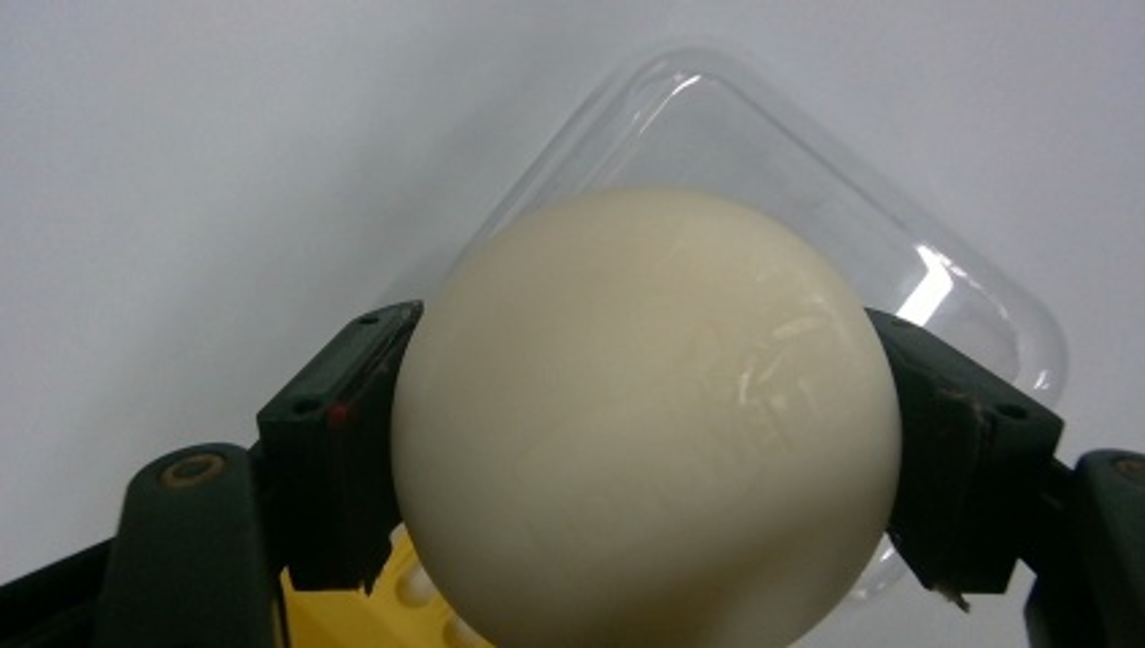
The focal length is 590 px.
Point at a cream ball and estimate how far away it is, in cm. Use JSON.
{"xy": [646, 406], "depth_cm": 6.8}
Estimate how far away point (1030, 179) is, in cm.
15.5
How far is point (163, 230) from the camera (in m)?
0.172
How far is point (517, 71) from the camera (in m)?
0.164
